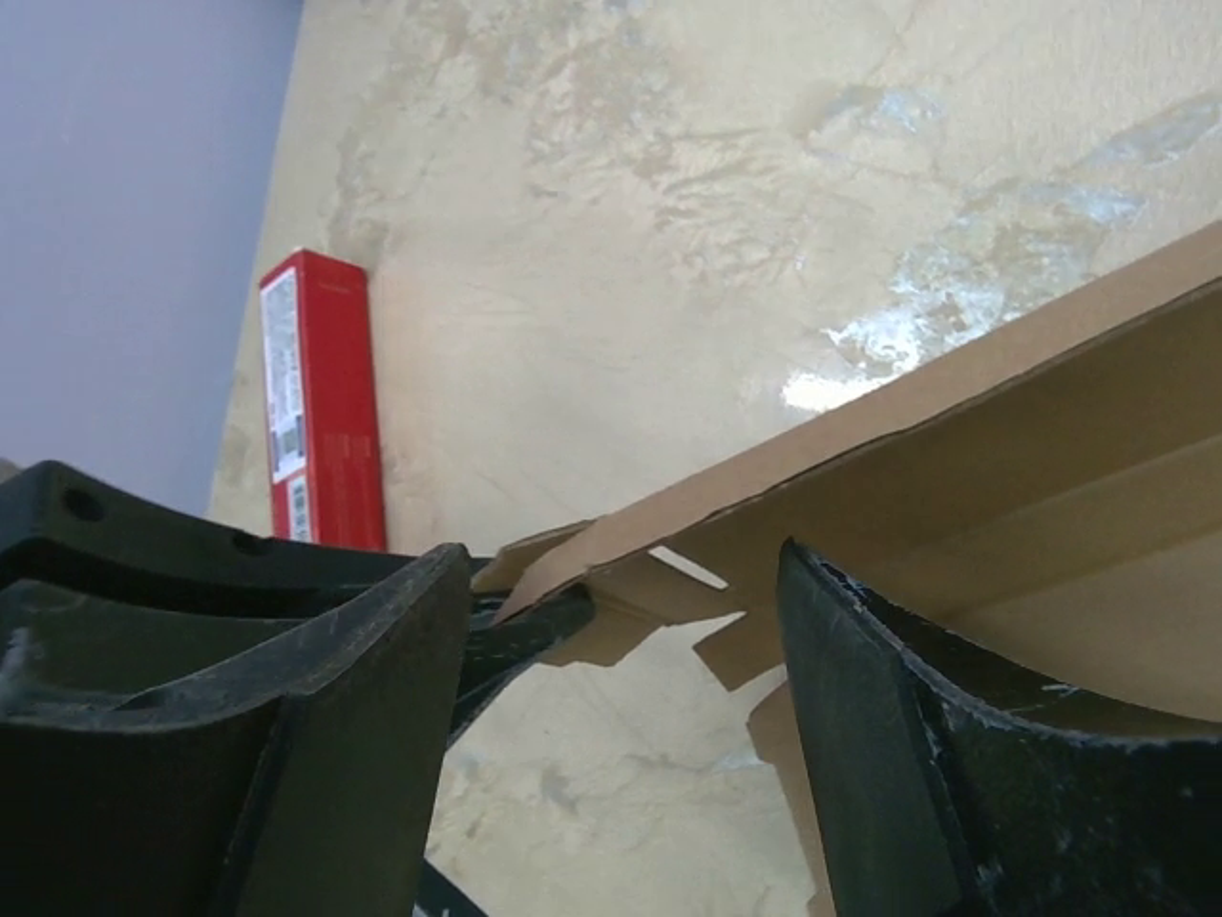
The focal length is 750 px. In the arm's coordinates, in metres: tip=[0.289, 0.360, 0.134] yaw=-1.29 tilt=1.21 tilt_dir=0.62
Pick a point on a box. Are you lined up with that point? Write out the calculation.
Box: pixel (325, 457)
Spot straight below the gripper: (730, 571)
Error right in the image: about -0.273 m
Error up in the image: about 0.072 m
Image right, in the arm's axes = (cos(yaw), sin(yaw)) = (cos(-1.29), sin(-1.29)) = (0.277, -0.961)
Image up, in the arm's axes = (-sin(yaw), cos(yaw)) = (0.961, 0.277)
Move = error right * image right + error up * image up = -0.273 * (0.277, -0.961) + 0.072 * (0.961, 0.277) = (-0.006, 0.282) m
New position = tip + move = (0.289, 0.360) + (-0.006, 0.282) = (0.283, 0.642) m
Distance to move = sqrt((-0.006)^2 + 0.282^2) = 0.282 m
Lined up (within 0.02 m)? 0.282 >= 0.02, so no
